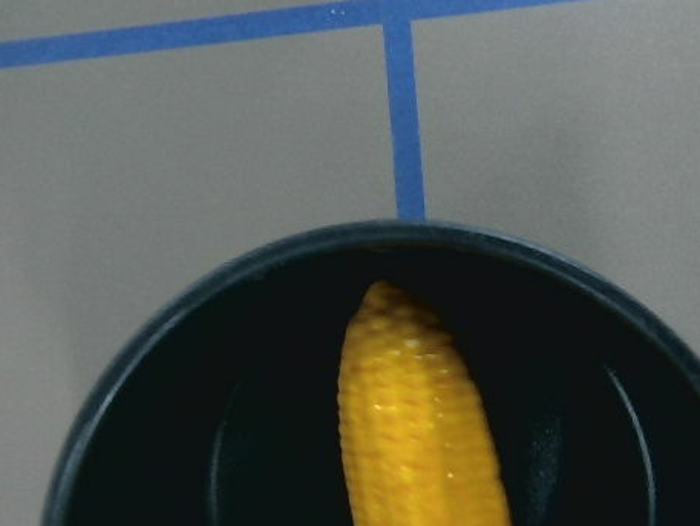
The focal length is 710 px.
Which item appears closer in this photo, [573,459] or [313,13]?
[573,459]

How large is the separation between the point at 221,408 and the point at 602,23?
0.617 ft

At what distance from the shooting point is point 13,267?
27.6 cm

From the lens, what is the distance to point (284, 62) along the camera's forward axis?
0.258 metres

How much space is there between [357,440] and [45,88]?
0.182 m

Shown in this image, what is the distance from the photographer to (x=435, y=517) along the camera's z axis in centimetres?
18.7

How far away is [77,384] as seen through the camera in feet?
0.886

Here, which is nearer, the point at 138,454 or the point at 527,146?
the point at 138,454

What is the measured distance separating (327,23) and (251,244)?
0.278 ft

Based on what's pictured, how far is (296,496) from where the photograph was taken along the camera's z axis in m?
0.249

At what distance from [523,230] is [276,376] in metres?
0.100

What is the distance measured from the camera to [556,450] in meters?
0.234

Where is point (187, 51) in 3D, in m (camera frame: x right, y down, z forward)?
(-0.060, -0.079, 0.265)

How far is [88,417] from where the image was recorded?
0.176 meters

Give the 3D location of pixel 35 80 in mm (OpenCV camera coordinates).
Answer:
(-119, -70, 276)

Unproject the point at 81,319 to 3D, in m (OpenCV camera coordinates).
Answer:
(-0.099, 0.021, 0.270)

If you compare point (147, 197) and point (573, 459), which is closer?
point (573, 459)

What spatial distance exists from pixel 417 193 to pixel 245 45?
0.277 ft

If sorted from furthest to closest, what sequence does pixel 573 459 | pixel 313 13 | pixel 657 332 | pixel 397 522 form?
1. pixel 313 13
2. pixel 573 459
3. pixel 397 522
4. pixel 657 332

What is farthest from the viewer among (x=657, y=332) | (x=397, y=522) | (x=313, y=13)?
(x=313, y=13)

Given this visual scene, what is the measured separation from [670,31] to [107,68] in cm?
20.4

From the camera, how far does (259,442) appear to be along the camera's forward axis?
0.251 m

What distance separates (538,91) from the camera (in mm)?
242
